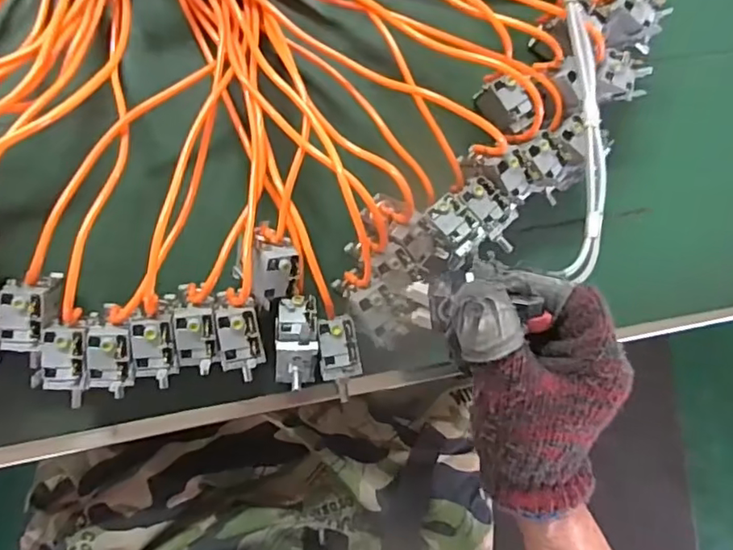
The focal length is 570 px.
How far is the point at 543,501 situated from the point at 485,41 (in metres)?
0.29

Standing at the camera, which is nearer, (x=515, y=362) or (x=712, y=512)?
(x=515, y=362)

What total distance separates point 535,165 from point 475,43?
0.299ft

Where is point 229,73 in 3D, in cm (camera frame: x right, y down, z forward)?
(-8.6, -12.6, 35.8)

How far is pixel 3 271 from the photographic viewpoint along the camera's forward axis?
36.2cm

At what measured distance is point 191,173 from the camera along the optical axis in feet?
1.14

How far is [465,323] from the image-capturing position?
0.30 meters

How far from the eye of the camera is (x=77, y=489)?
46.3 centimetres

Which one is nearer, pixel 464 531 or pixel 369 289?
pixel 369 289

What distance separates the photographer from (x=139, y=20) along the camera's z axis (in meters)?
0.38

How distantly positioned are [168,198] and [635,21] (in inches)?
12.78

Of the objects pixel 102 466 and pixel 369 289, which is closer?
pixel 369 289

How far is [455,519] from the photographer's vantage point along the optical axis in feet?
1.50

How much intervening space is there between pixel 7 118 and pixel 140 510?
0.28 meters

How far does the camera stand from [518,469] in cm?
30.7

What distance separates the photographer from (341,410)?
460 millimetres

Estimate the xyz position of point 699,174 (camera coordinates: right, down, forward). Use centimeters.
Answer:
(45.7, -13.8, 78.4)

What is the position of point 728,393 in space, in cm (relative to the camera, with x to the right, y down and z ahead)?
(81.1, 26.5, 128.0)

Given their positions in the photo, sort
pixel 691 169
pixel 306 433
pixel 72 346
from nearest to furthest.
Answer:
pixel 72 346 < pixel 306 433 < pixel 691 169

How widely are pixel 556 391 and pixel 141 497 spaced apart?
31.4 centimetres

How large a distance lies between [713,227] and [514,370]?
2.192ft

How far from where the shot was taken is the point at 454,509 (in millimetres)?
461

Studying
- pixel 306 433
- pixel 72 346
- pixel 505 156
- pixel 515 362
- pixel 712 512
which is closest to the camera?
pixel 515 362
